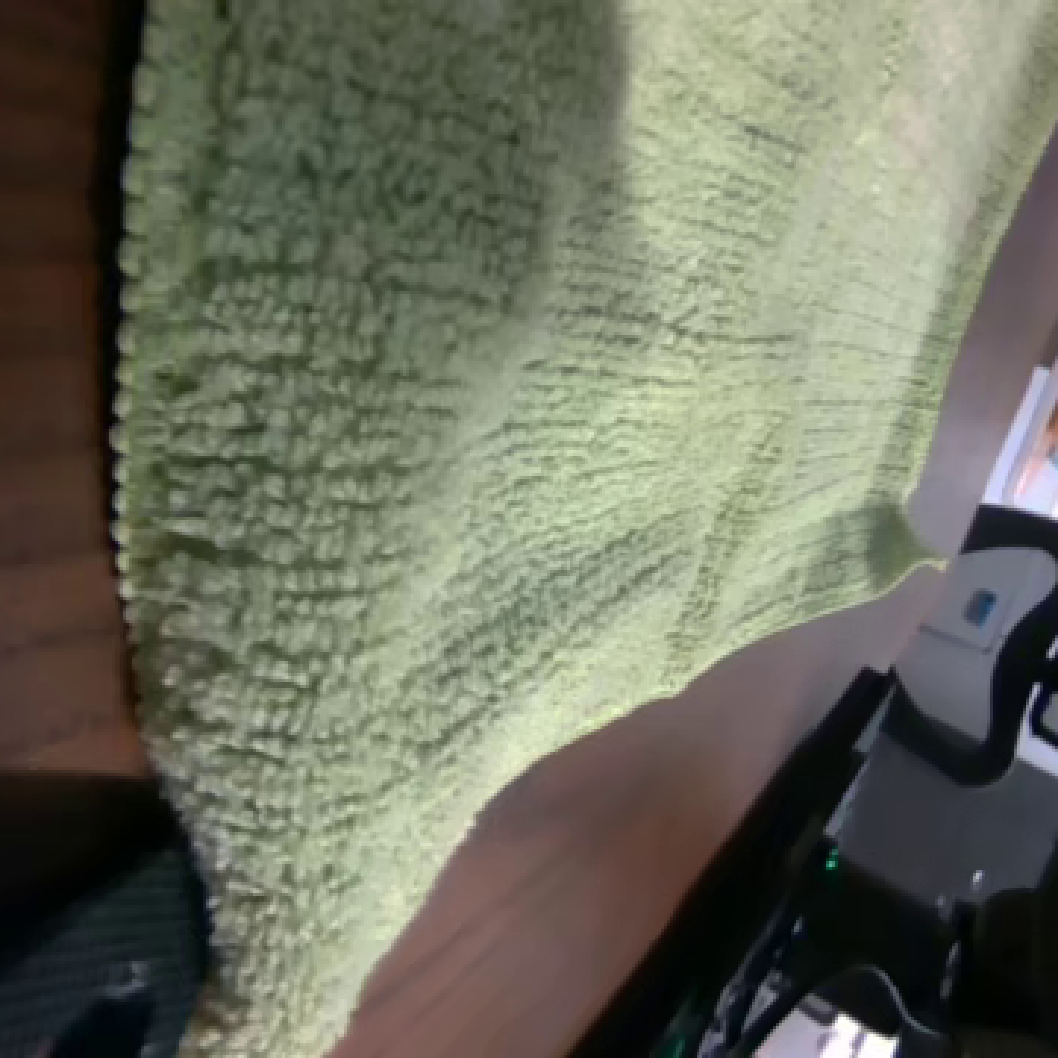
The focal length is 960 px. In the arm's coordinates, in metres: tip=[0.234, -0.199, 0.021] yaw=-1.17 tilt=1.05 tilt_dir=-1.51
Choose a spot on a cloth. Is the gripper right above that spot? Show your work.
Cloth: pixel (559, 248)
Going straight down, the gripper lands at: (409, 755)
Gap right in the picture ~ 0.037 m
Gap up in the picture ~ 0.043 m
Picture right, in the arm's axes = (cos(yaw), sin(yaw)) = (cos(-1.17), sin(-1.17)) = (0.390, -0.921)
Picture up, in the arm's axes = (-sin(yaw), cos(yaw)) = (0.921, 0.390)
Move = gap right * picture right + gap up * picture up = 0.037 * (0.390, -0.921) + 0.043 * (0.921, 0.390) = (0.054, -0.017) m
Goal = tip + move = (0.234, -0.199) + (0.054, -0.017) = (0.288, -0.216) m
Distance to move = sqrt(0.054**2 + (-0.017)**2) = 0.057 m
Lined up (within 0.02 m)? 0.057 >= 0.02, so no
